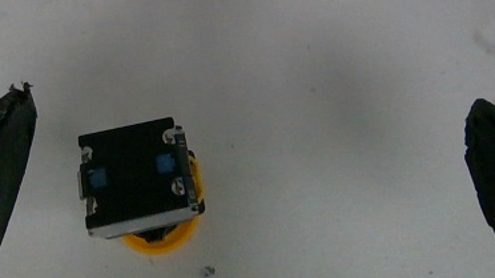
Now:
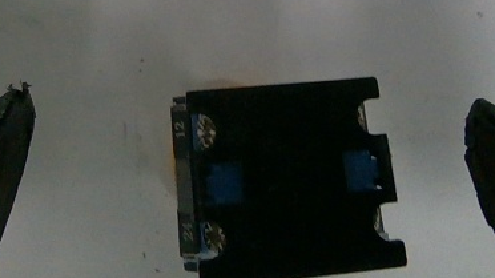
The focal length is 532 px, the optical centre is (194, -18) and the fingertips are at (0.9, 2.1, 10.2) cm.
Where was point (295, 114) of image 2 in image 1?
[132, 140]
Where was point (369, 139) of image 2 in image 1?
[169, 148]
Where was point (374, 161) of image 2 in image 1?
[173, 159]
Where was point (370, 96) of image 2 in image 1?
[169, 127]
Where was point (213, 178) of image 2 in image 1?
[92, 176]
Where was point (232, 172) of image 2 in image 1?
[101, 172]
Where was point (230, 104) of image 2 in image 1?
[100, 138]
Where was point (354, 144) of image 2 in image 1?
[163, 151]
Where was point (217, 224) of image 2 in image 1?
[93, 197]
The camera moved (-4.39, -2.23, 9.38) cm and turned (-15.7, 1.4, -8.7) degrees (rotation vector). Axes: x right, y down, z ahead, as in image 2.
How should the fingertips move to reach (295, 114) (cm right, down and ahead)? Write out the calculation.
Same point in image 1: (132, 140)
Lens distortion: small
Corrected for the turn = (132, 140) rotated by (15.7, -1.4, 8.7) degrees = (110, -21)
Shift in x = 110 - 295 = -185 px
Pixels from centre = 110 - 194 = -84 px
Depth = (focal length * move right - pixels from centre * move ahead) / shift = (532 * (-4.39) - (-84) * 9.38) / (-185) = (-2335.48 - (-787.92)) / (-185) = -1547.56 / (-185) = 8.4 cm
Right of the camera = (x - centre x) * depth / focal length = (295 - 194) * 8.4 / 532 = 1.6 cm
Down from the camera = (y - centre y) * depth / focal length = (114 - (-18)) * 8.4 / 532 = 2.1 cm
From the fingertips = (right, down, depth) - fingertips = (1.6, 2.1, 8.4) - (0.9, 2.1, 10.2) = (0.7, 0.0, -1.8) cm
Would closing now pinch that exact spot? yes
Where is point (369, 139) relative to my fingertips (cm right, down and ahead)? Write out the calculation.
Same point in image 1: (169, 148)
Lens distortion: small
Corrected for the turn = (169, 148) rotated by (15.7, -1.4, 8.7) degrees = (144, -9)
Shift in x = 144 - 369 = -225 px
Pixels from centre = 144 - 194 = -50 px
Depth = (focal length * move right - pixels from centre * move ahead) / shift = (532 * (-4.39) - (-50) * 9.38) / (-225) = (-2335.48 - (-469)) / (-225) = -1866.48 / (-225) = 8.3 cm
Right of the camera = (x - centre x) * depth / focal length = (369 - 194) * 8.3 / 532 = 2.7 cm
Down from the camera = (y - centre y) * depth / focal length = (139 - (-18)) * 8.3 / 532 = 2.4 cm
From the fingertips = (right, down, depth) - fingertips = (2.7, 2.4, 8.3) - (0.9, 2.1, 10.2) = (1.8, 0.3, -1.9) cm
Would closing now pinch that exact spot? yes
